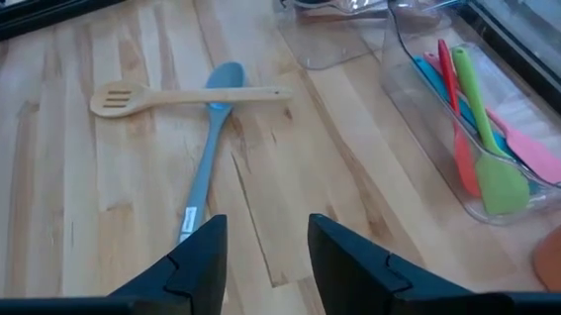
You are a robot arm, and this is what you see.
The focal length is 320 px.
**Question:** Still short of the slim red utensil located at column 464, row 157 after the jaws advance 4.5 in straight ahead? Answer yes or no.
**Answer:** Yes.

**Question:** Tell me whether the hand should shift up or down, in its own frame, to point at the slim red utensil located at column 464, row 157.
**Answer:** Shift down.

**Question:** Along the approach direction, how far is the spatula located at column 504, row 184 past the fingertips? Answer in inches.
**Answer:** 7.8 in along the approach axis.

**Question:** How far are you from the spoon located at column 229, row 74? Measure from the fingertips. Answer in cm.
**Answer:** The spoon located at column 229, row 74 is 36.3 cm away.

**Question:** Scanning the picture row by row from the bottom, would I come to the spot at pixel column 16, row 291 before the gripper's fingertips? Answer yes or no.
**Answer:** Yes.

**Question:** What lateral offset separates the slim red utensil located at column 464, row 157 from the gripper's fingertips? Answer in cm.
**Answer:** 21.9 cm right, more or less.

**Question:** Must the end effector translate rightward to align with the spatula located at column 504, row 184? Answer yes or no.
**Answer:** Yes.

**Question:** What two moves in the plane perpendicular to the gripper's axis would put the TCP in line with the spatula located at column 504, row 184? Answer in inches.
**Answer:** It's 9.8 in right and 2.5 in down in the gripper's frame.

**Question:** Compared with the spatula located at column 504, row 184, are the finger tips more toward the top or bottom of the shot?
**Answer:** The finger tips are nearer the bottom of the shot than the spatula located at column 504, row 184.

